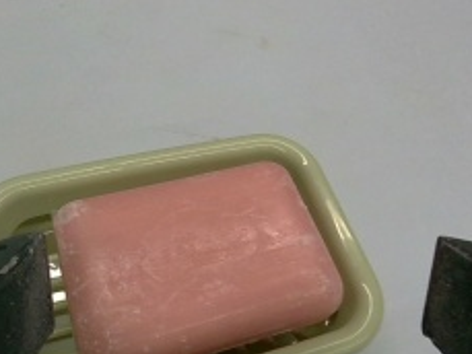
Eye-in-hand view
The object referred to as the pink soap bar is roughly 73 millimetres long.
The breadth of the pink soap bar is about 51 millimetres.
